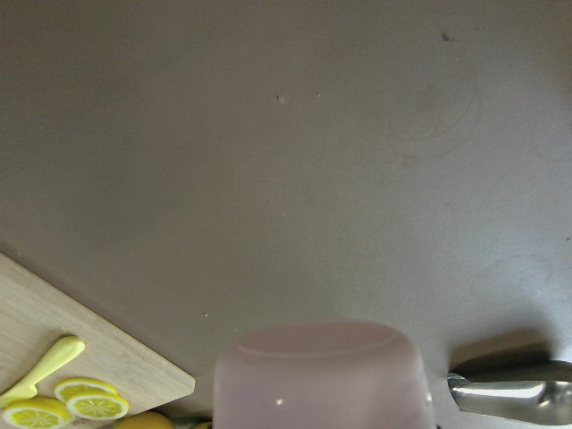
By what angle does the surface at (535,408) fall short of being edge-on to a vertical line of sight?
about 70 degrees
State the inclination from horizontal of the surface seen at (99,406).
about 2 degrees
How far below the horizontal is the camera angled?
about 49 degrees
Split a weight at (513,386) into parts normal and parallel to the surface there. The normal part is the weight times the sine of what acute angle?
about 84 degrees
